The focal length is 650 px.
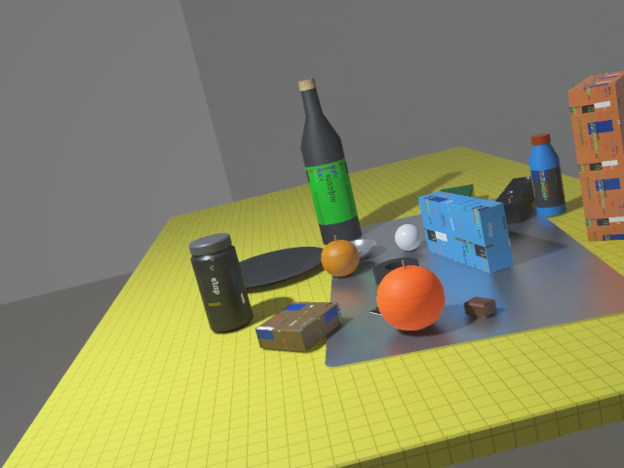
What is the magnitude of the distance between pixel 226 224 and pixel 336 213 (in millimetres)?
536

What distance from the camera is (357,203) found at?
5.043ft

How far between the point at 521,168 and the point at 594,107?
64.7 centimetres

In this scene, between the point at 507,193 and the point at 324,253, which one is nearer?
the point at 324,253

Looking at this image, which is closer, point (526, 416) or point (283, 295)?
point (526, 416)

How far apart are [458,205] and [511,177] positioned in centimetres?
56.9

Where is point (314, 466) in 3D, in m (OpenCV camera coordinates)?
(0.002, 0.193, 0.541)

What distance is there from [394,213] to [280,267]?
1.081ft

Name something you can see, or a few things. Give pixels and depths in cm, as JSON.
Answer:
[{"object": "box", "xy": [467, 230], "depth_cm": 89.6}, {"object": "plate", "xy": [279, 265], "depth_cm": 115.1}, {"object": "block", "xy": [480, 307], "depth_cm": 73.9}, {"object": "bottle", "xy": [327, 172], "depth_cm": 117.2}]

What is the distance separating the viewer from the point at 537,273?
835 mm

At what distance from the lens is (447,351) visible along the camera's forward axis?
68.7 centimetres

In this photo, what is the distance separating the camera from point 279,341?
0.784m

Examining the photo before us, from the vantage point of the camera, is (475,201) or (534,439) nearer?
(534,439)

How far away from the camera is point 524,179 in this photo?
120.8cm

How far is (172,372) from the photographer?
0.804 m

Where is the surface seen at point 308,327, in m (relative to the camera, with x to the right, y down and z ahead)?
(-0.004, 0.110, 0.771)

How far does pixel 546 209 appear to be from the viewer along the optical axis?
106.3cm

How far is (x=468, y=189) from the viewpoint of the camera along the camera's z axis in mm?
1241
